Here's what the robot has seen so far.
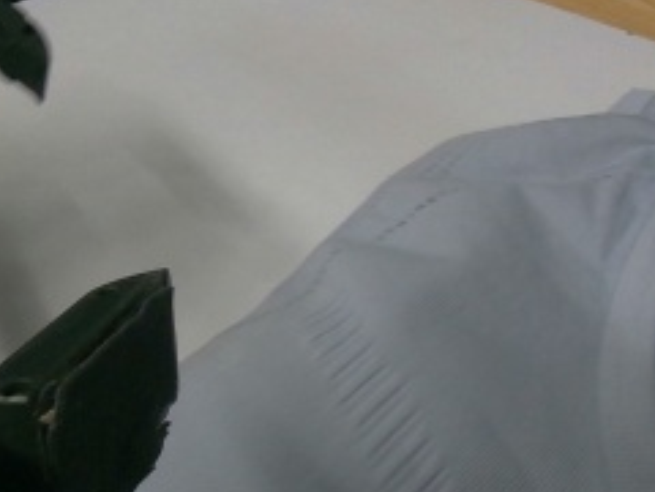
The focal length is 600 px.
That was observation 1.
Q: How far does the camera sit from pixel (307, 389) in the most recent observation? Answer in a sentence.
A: Its depth is about 14.3 cm.
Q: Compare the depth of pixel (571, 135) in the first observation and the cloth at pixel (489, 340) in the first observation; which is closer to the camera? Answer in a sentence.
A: The cloth at pixel (489, 340) in the first observation is closer.
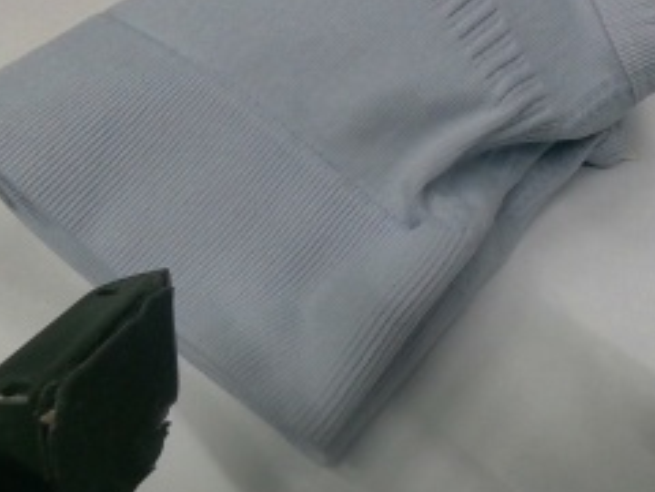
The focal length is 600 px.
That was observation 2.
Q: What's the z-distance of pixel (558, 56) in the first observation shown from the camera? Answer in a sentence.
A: Pixel (558, 56) in the first observation shown sits about 33.0 cm away.
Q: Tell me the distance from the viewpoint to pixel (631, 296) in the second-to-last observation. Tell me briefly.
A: Somewhere near 15.8 cm.
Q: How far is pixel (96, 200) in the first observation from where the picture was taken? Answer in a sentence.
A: I'd estimate 30.4 cm.
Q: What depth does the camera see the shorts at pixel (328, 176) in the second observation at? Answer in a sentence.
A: It's roughly 15.2 cm from the lens.
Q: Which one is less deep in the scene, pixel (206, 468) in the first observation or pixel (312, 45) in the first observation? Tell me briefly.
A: Looks like pixel (206, 468) in the first observation.
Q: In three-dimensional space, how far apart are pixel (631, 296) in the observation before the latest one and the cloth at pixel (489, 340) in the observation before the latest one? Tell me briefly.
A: Straight line: 4.6 cm.
